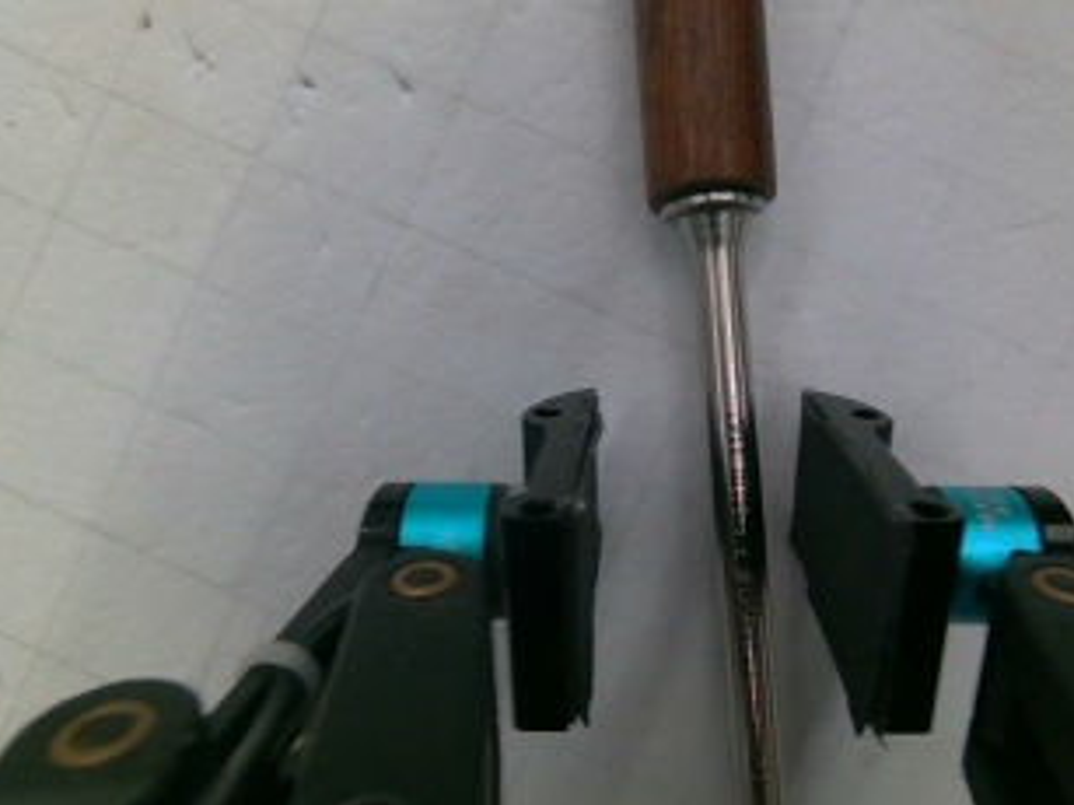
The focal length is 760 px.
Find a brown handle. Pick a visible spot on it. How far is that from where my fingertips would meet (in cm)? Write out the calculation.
Where the fingertips would meet: at (691, 470), depth ≈ 11.4 cm
Brown handle: at (701, 36), depth ≈ 9.5 cm
Ahead = object depth − fingertip depth = 9.5 − 11.4 = -1.9 cm
Right of the fingertips ≈ 0.0 cm
Down from the fingertips ≈ -5.5 cm
Straight-line distance = √(ahead² + right² + down²) = √((-1.9)² + 0.0² + (-5.5)²) = 5.8 cm
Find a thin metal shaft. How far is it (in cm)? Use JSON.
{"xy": [711, 218], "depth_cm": 9.9}
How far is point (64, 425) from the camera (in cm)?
11.1
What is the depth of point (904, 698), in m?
0.071
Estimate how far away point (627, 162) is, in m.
0.111
